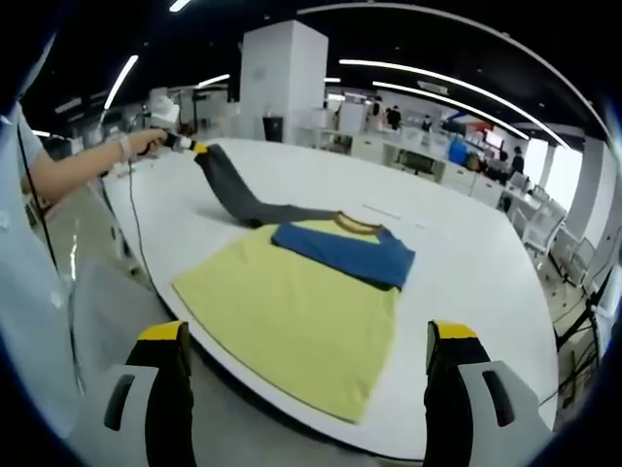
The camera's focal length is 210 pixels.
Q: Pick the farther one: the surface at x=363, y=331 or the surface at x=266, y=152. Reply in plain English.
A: Measured from the camera, the farther of the surface at x=363, y=331 and the surface at x=266, y=152 is the surface at x=266, y=152.
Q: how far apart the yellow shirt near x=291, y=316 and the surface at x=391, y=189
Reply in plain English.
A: From the yellow shirt near x=291, y=316 to the surface at x=391, y=189 it is 0.687 m.
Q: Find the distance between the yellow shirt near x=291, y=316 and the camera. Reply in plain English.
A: The depth of the yellow shirt near x=291, y=316 is 0.297 m.
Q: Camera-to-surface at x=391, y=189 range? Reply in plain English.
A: From the look of it, the surface at x=391, y=189 is 0.786 m from the camera.
